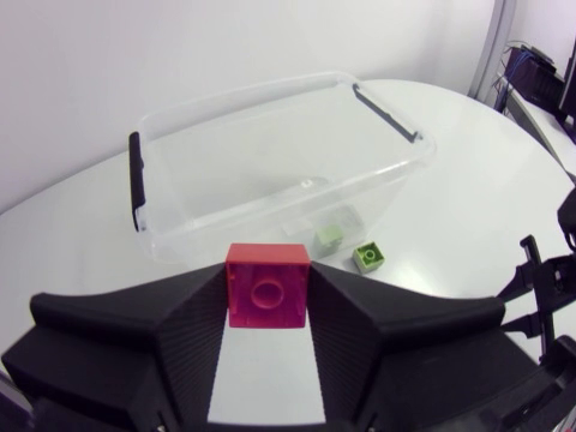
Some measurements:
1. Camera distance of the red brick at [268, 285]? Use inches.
3.9
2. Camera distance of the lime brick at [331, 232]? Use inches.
11.7
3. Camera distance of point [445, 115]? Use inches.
24.0
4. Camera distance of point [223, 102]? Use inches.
11.4
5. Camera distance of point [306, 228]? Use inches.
9.9
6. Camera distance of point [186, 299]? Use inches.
2.3
